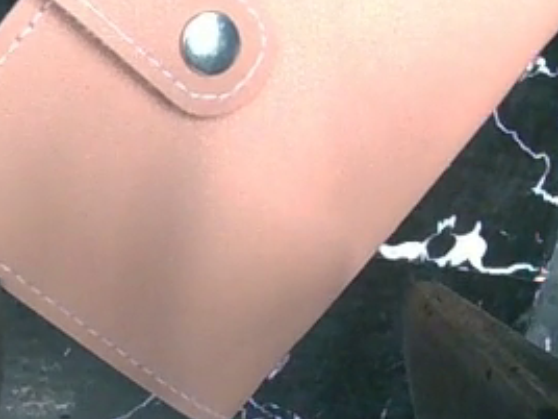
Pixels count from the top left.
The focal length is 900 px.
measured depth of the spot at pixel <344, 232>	162 mm.
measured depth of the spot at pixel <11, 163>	139 mm.
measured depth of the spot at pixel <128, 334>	153 mm.
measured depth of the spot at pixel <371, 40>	152 mm.
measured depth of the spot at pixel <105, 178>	143 mm.
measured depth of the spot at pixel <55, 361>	165 mm.
